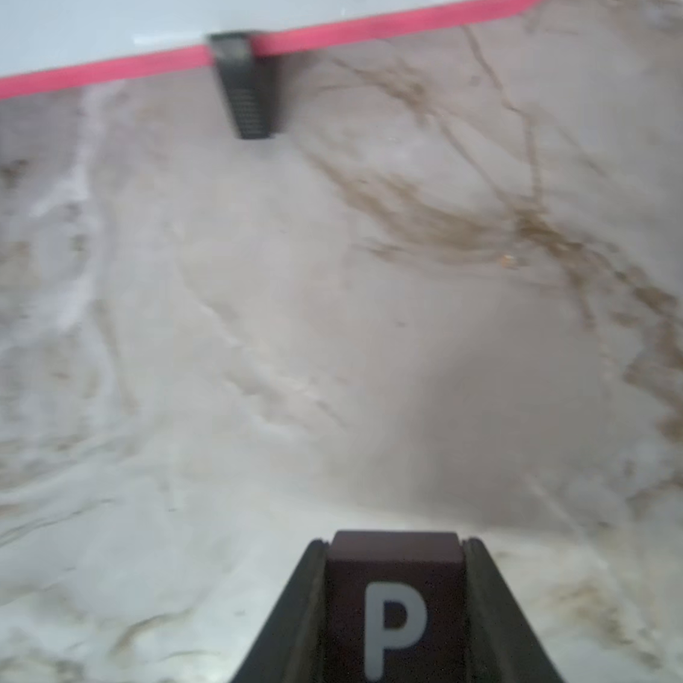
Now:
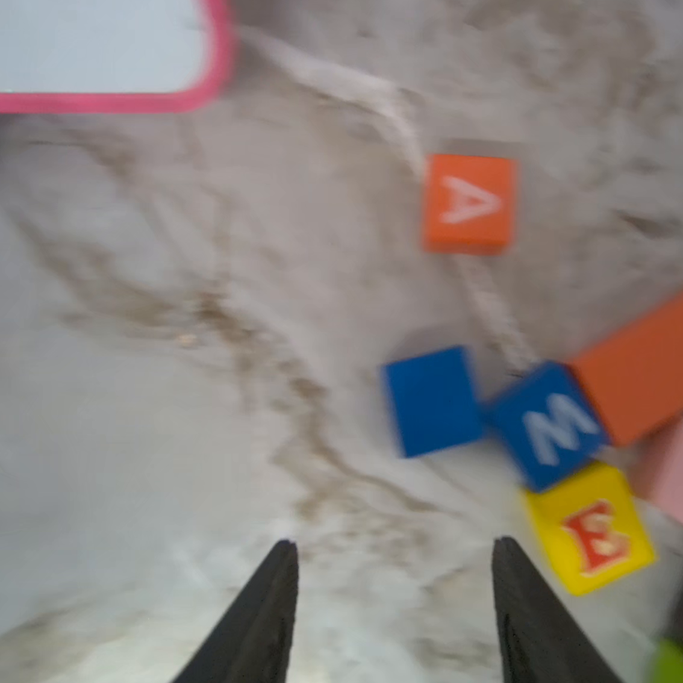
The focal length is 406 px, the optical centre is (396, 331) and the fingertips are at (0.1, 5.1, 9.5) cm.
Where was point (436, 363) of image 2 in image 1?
out of view
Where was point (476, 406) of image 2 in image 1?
out of view
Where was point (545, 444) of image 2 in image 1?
out of view
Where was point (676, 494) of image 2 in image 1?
out of view
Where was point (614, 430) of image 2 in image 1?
out of view
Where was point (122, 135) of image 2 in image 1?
[411, 68]
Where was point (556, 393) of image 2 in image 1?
out of view
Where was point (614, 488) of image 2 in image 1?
out of view
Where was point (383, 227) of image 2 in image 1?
out of view
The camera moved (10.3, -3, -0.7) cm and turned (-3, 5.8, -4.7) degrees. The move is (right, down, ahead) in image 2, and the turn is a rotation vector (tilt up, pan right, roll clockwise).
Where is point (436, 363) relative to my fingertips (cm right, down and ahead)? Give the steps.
In image 1: out of view, so can't triangulate
Depth by eye ~ 13.3 cm
Right of the camera = (x - centre x) * depth / focal length = (436 - 396) * 13.3 / 406 = 1.3 cm
Down from the camera = (y - centre y) * depth / focal length = (363 - 331) * 13.3 / 406 = 1.0 cm
Offset = (right, down, depth) - fingertips = (1.3, 1.0, 13.3) - (0.1, 5.1, 9.5) = (1.2, -4.1, 3.8) cm
Is that point where the fingertips would close? no
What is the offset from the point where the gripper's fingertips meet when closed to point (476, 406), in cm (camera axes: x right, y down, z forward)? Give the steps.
In image 1: out of view, so can't triangulate
Depth by eye ~ 13.2 cm
Right of the camera = (x - centre x) * depth / focal length = (476 - 396) * 13.2 / 406 = 2.6 cm
Down from the camera = (y - centre y) * depth / focal length = (406 - 331) * 13.2 / 406 = 2.4 cm
Offset = (right, down, depth) - fingertips = (2.6, 2.4, 13.2) - (0.1, 5.1, 9.5) = (2.5, -2.7, 3.7) cm
Is that point where the fingertips would close? no
